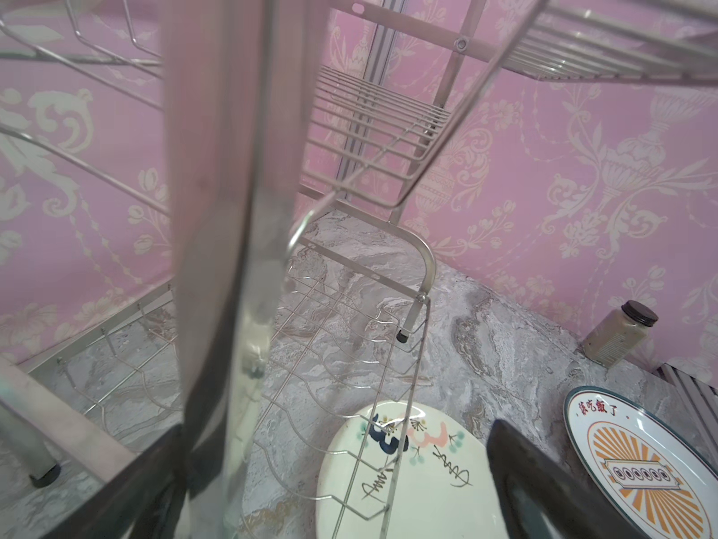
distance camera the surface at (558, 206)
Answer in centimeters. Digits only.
59.3
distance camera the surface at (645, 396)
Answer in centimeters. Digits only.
51.8
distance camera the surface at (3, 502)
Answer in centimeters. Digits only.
20.0
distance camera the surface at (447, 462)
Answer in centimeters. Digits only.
32.1
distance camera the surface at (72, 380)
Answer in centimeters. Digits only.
26.9
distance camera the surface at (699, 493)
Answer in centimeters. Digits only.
39.1
